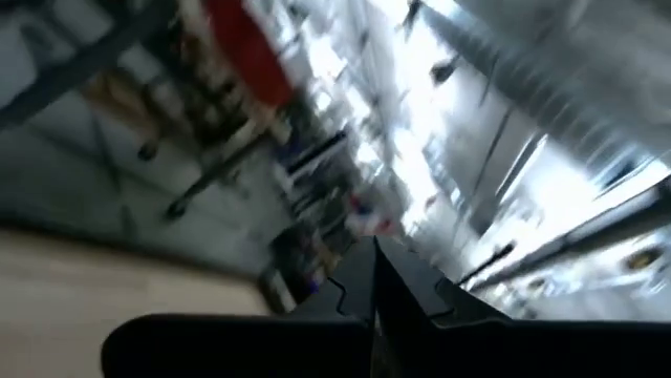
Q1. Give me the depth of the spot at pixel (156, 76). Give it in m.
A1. Its depth is about 2.28 meters.

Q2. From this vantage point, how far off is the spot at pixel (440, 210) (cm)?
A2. About 564 centimeters.

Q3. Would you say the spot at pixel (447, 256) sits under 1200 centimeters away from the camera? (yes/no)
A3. yes

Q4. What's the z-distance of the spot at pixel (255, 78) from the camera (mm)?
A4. Approximately 1773 millimeters.

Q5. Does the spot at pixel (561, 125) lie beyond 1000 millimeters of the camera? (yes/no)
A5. yes

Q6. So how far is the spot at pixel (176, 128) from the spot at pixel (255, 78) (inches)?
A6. The distance is about 43 inches.

